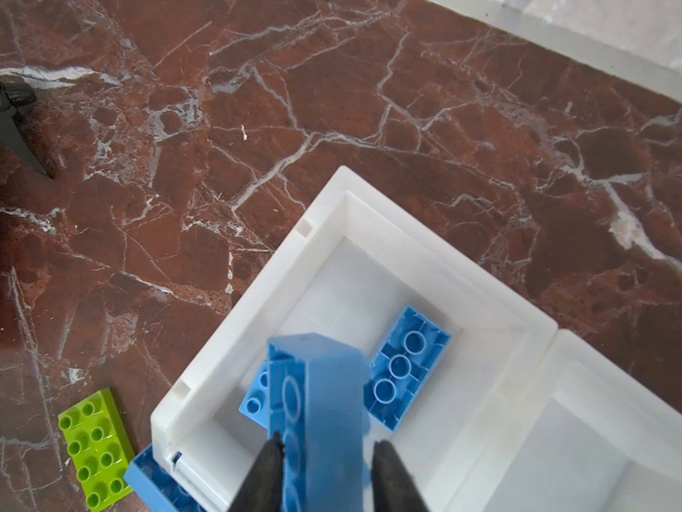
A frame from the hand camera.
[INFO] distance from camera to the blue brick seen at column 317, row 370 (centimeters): 8.5
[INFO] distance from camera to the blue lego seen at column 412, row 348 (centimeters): 19.9
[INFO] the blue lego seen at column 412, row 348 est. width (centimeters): 3.1
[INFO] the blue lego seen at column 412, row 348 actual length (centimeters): 6.2
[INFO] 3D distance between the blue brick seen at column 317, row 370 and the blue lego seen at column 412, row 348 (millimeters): 129
